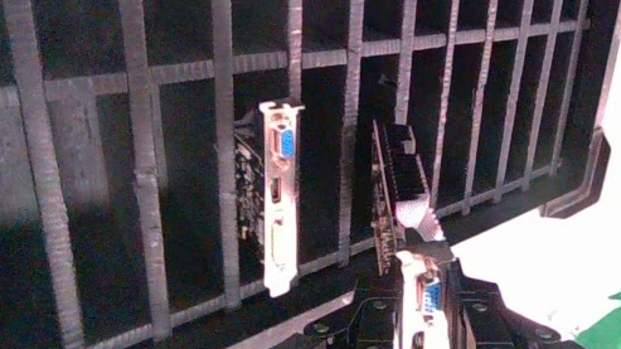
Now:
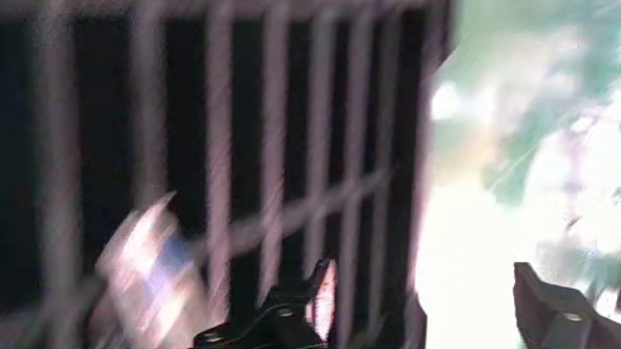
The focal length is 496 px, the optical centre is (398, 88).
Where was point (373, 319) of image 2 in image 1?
[555, 156]
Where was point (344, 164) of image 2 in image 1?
[551, 1]
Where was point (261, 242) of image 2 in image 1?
[478, 53]
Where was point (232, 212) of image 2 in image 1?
[460, 20]
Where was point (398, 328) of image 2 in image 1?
[579, 167]
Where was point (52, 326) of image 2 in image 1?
[341, 68]
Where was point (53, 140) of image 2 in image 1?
out of view
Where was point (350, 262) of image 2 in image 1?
[542, 98]
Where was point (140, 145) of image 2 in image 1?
out of view
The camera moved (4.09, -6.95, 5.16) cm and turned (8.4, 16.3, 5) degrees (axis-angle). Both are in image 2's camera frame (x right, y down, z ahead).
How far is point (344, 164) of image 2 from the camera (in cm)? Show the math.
Match in image 1: (551, 1)
Lens distortion: small
Without the rotation = (551, 1) rotated by (-8.4, -16.3, -5) degrees = (400, 71)
Shift in y = 71 − 164 = -93 px
Pixels from centre = 71 − 88 = -17 px
Depth = (focal length × move down − pixels from centre × move ahead) / shift = (496 × (-6.95) − (-17) × 5.16) / (-93) = (-3447.2 − (-87.72)) / (-93) = -3359.48 / (-93) = 36.1 cm
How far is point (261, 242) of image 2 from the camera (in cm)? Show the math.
Match in image 1: (478, 53)
Lens distortion: small
Without the rotation = (478, 53) rotated by (-8.4, -16.3, -5) degrees = (336, 126)
Shift in y = 126 − 242 = -116 px
Pixels from centre = 126 − 88 = 38 px
Depth = (focal length × move down − pixels from centre × move ahead) / shift = (496 × (-6.95) − 38 × 5.16) / (-116) = (-3447.2 − 196.08) / (-116) = -3643.28 / (-116) = 31.4 cm
